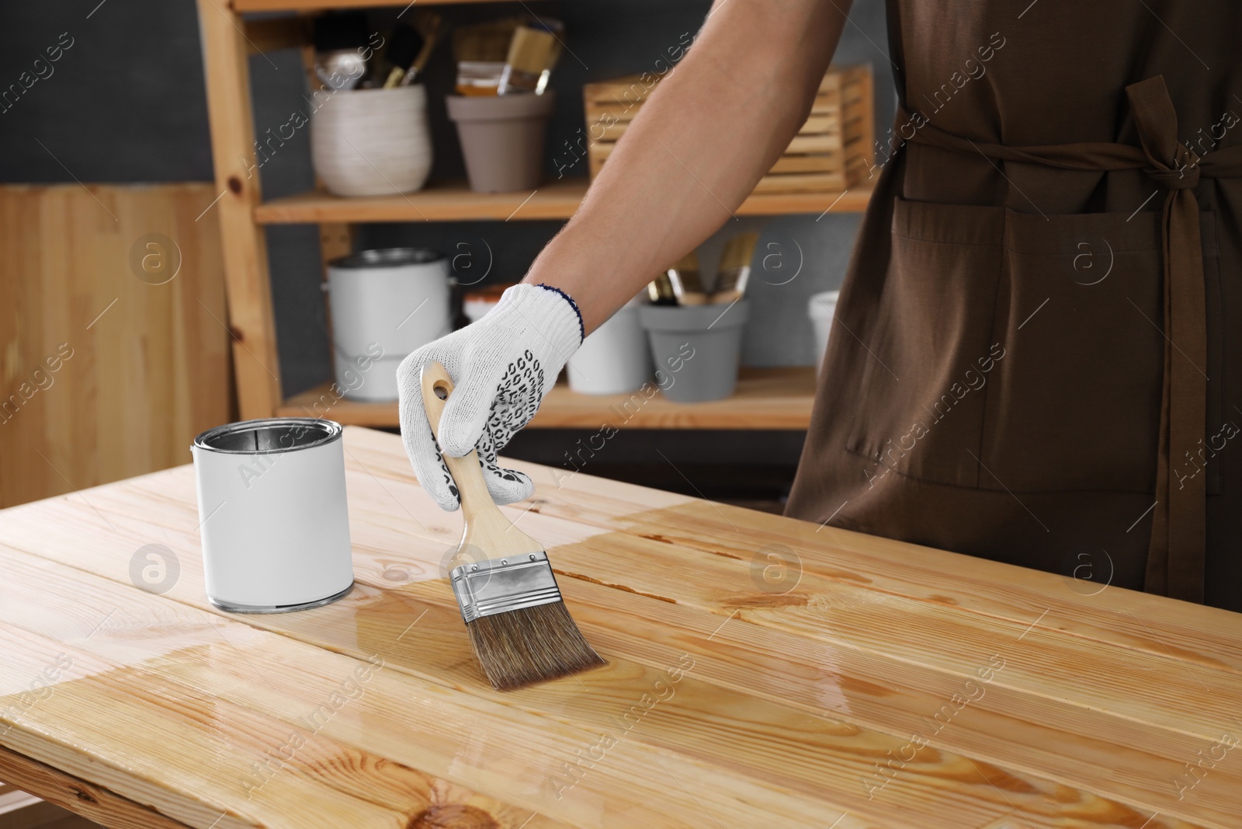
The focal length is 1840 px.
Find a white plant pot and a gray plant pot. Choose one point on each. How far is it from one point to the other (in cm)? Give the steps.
White plant pot: at (372, 141), depth ≈ 202.8 cm
Gray plant pot: at (502, 138), depth ≈ 201.8 cm
Gap in the image plane ≈ 14.4 cm
Depth gap = 202.8 - 201.8 = 1.0 cm
Straight-line distance = sqrt(gap in the image plane^2 + depth gap^2) = sqrt(14.4^2 + 1.0^2) = 14.4 cm
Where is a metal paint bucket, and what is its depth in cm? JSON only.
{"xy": [272, 515], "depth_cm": 111.7}
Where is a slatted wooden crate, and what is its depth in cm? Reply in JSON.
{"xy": [804, 157], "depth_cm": 193.7}
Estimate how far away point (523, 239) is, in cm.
228.8
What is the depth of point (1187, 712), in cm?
102.3
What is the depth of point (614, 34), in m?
2.197
